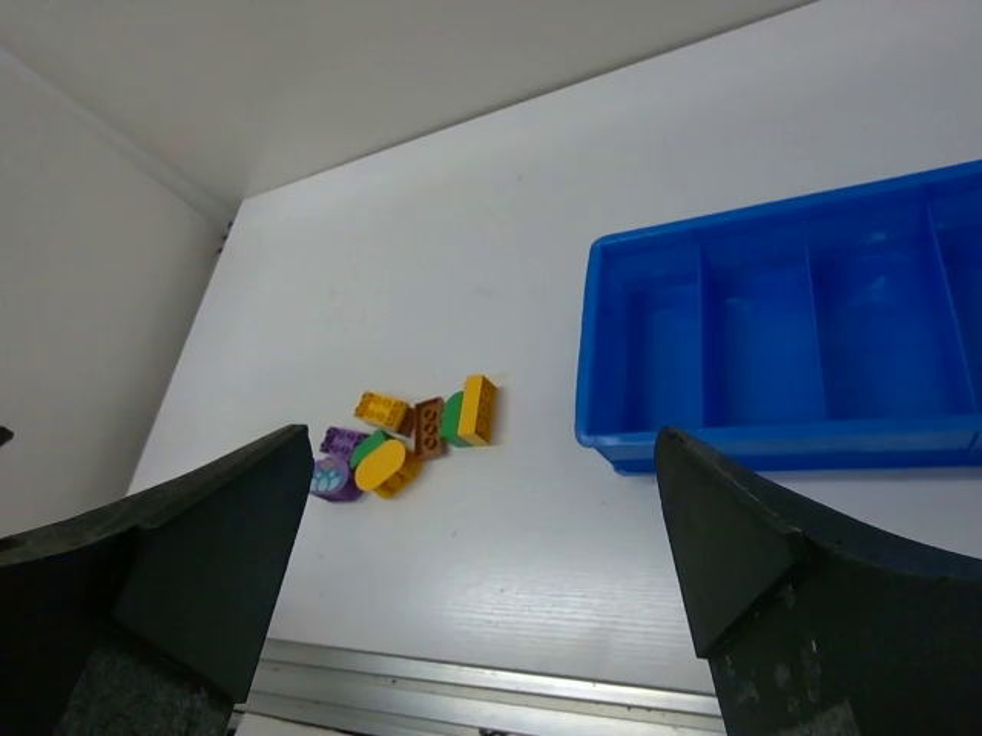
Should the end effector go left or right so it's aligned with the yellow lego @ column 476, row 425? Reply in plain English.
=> Should be left.
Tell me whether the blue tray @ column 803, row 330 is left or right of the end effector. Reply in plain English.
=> Looks like right.
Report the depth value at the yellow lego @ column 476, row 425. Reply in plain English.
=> Maybe 577 millimeters.
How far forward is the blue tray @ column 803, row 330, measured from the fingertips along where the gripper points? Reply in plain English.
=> Roughly 261 millimeters ahead of the tips.
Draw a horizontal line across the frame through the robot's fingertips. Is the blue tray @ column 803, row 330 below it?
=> No.
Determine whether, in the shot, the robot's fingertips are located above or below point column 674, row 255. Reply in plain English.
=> The robot's fingertips appear below point column 674, row 255 in the shot.
